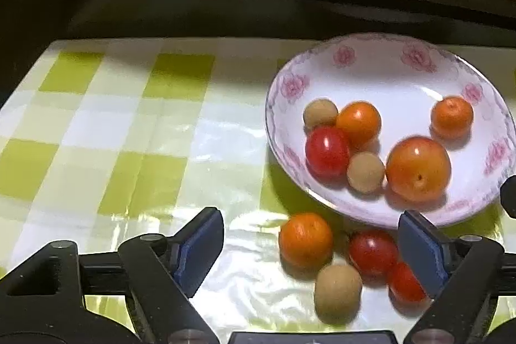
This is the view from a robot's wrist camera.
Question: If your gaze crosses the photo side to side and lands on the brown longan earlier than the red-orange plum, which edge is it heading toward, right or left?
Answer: right

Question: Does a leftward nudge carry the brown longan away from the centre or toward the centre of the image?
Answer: toward the centre

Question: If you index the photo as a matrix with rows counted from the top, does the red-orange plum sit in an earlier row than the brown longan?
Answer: yes

